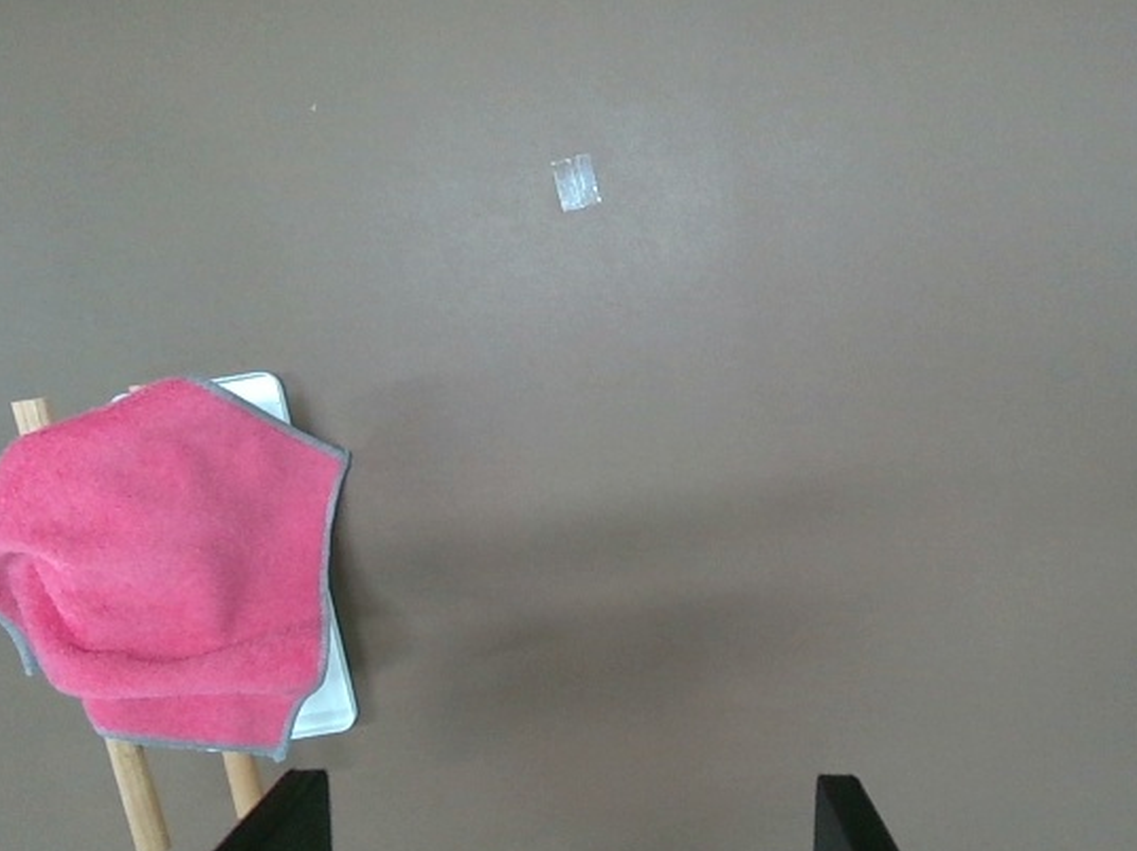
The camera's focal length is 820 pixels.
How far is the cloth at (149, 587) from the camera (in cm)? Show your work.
Real span ≈ 16.9 cm
Endpoints: (86, 710), (244, 403)
Span in pixels = √((244 - 86)² + (710 - 403)²) = 345 px
Depth = focal length · real span / span in pixels = 820 · 16.9 / 345 = 40.2 cm
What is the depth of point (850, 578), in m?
0.539
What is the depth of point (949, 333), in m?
0.515
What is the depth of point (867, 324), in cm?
51.3
